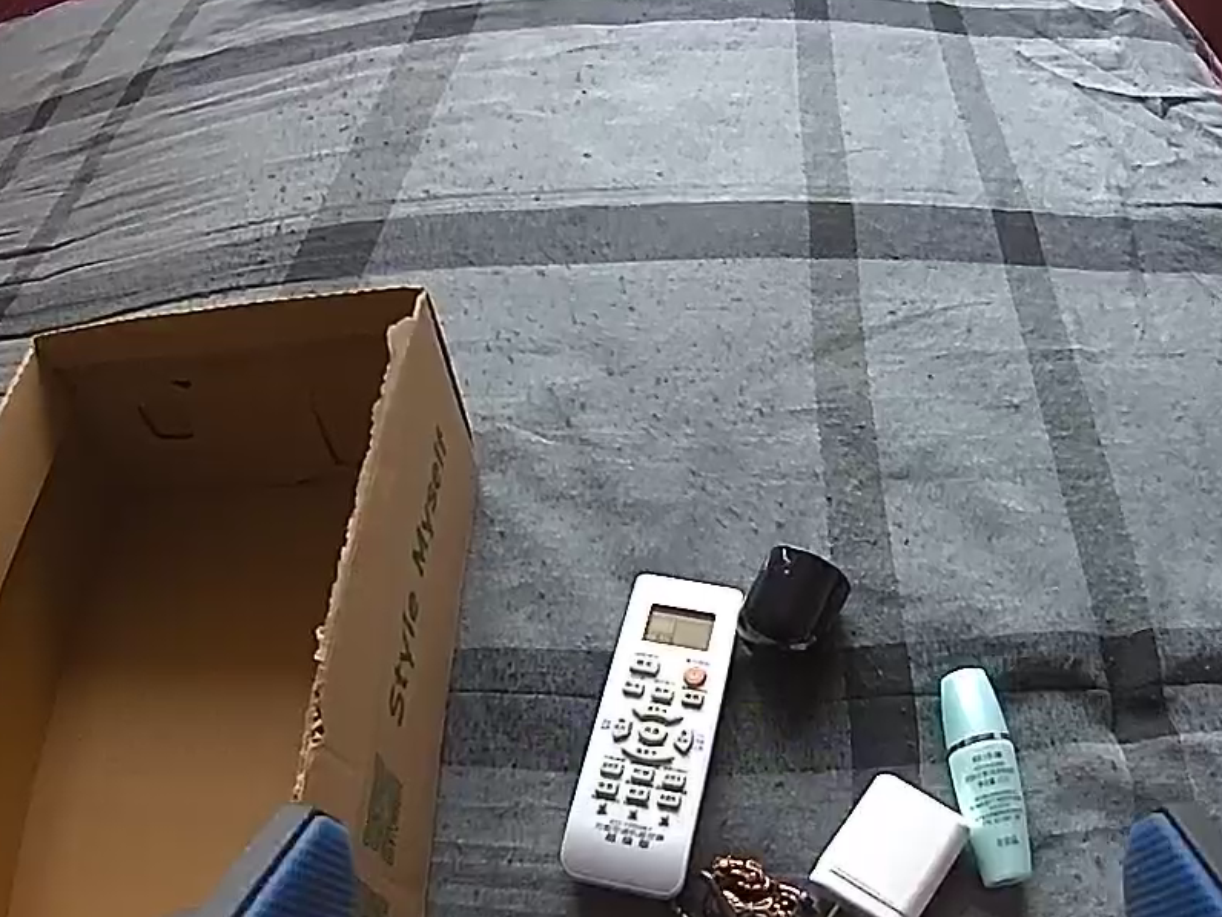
If the mint bottle at pixel 983,776 and the white remote traded places in a tray, with the mint bottle at pixel 983,776 moving to where the white remote is, which way in the image would the mint bottle at pixel 983,776 move, right or left?

left

Seen from the camera, in which direction would pushing the mint bottle at pixel 983,776 sideways first bring it nearer to the white remote: right or left?

left

